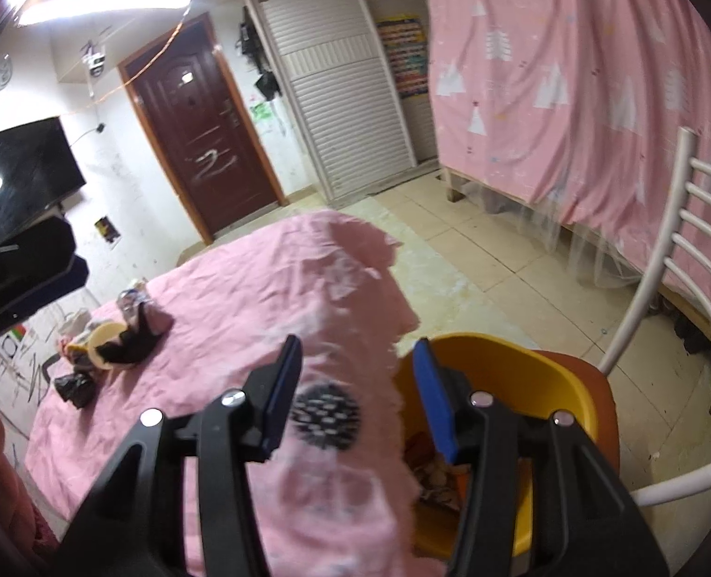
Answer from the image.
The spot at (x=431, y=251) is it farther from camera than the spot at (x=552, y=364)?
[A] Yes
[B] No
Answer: A
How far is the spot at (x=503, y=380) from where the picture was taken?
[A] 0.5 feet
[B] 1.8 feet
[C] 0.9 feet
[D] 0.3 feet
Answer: C
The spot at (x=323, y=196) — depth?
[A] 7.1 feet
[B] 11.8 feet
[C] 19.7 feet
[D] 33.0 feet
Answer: A
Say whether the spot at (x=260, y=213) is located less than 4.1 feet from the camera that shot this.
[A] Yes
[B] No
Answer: B
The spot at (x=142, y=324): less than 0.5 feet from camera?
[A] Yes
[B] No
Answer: B
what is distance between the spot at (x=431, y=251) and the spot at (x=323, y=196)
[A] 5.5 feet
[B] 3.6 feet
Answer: B
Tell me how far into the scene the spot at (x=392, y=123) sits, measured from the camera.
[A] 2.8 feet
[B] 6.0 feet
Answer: B
